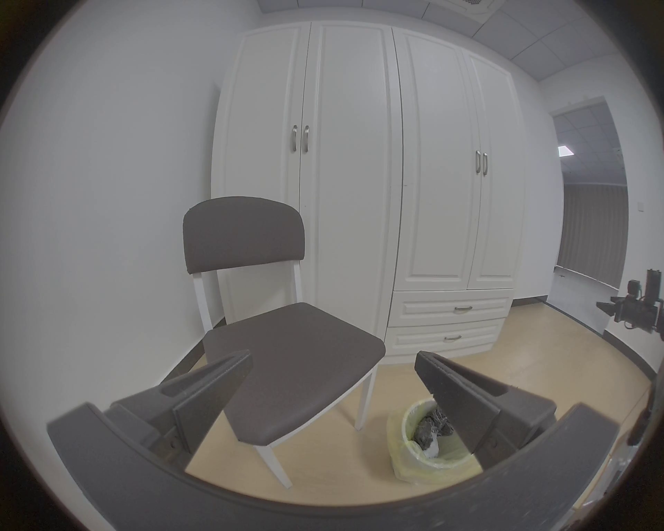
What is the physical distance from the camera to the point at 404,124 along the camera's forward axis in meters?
0.574

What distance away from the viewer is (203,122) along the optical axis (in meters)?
0.699

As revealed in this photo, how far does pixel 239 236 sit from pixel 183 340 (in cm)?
71.3

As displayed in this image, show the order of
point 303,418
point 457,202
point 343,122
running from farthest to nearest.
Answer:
1. point 457,202
2. point 343,122
3. point 303,418

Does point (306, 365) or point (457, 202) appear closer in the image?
point (306, 365)

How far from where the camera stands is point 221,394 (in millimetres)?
60

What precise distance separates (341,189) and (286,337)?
543 millimetres

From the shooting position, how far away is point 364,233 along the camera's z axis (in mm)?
695

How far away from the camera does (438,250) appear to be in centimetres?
70.8

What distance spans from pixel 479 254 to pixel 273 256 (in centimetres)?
90.7

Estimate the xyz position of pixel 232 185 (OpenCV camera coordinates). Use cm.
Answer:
(-41.0, -33.6, 64.5)

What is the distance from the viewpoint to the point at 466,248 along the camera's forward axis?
0.702m

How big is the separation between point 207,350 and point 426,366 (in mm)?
483

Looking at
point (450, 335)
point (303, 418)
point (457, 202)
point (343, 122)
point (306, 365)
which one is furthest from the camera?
point (450, 335)

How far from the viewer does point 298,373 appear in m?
0.326

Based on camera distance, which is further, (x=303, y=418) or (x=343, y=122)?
(x=343, y=122)

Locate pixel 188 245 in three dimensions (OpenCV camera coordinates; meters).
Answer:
(-0.363, -0.054, 0.380)

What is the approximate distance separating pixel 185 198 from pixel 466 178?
1.328 m

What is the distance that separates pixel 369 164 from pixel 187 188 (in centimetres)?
88.2

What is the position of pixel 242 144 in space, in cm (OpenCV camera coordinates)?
(-36.4, -50.1, 59.9)

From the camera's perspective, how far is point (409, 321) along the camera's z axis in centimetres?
79.4

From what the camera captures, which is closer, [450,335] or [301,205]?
[301,205]

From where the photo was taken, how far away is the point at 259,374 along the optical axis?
0.314 m
